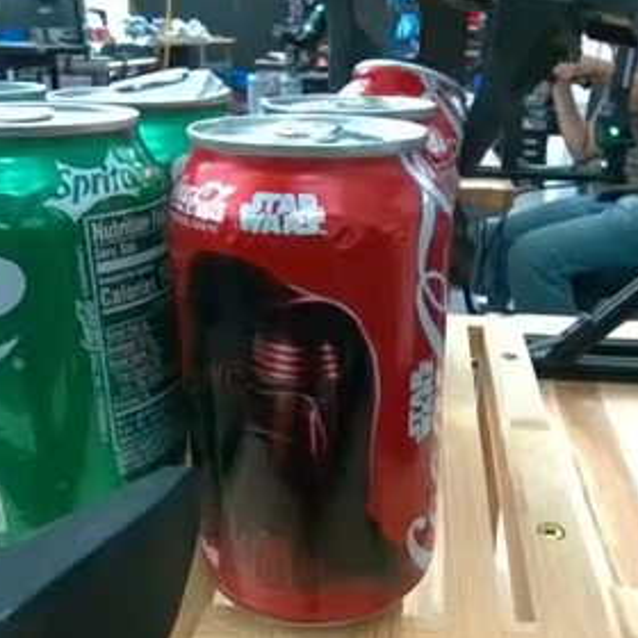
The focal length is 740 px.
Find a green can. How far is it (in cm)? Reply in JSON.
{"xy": [23, 185], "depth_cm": 15.0}
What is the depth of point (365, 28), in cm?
35.1
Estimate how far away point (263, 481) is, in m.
0.17
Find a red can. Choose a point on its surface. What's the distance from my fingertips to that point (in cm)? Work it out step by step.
Where the fingertips would meet: pixel (474, 503), depth ≈ 11.0 cm
Red can: pixel (301, 206), depth ≈ 14.2 cm
Forward = object depth - fingertip depth = 14.2 - 11.0 = 3.2 cm
Right of the fingertips ≈ -3.0 cm
Down from the fingertips ≈ -5.1 cm
Straight-line distance = sqrt(forward^2 + right^2 + down^2) = sqrt(3.2^2 + (-3.0)^2 + (-5.1)^2) = 6.7 cm
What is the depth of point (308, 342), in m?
0.15
